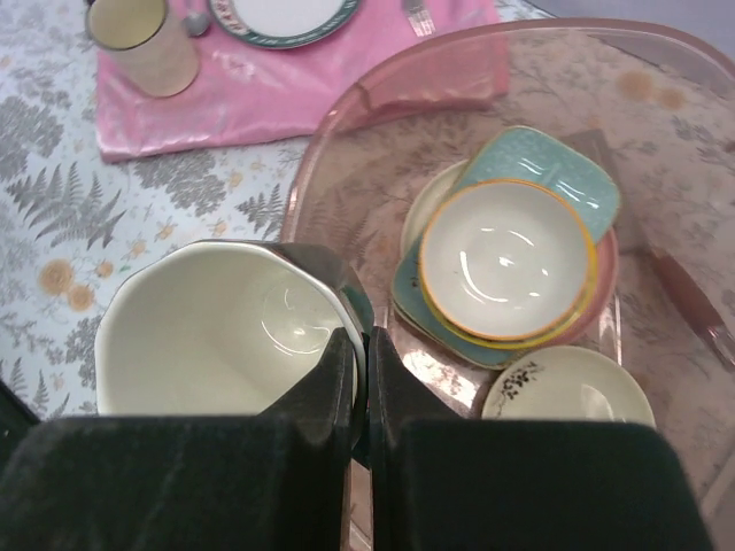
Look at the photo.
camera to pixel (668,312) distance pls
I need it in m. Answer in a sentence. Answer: Its depth is about 0.433 m.
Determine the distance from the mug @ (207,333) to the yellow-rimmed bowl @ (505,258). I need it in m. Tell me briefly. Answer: approx 0.223 m
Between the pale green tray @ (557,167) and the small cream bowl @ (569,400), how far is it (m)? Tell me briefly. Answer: 0.216 m or so.
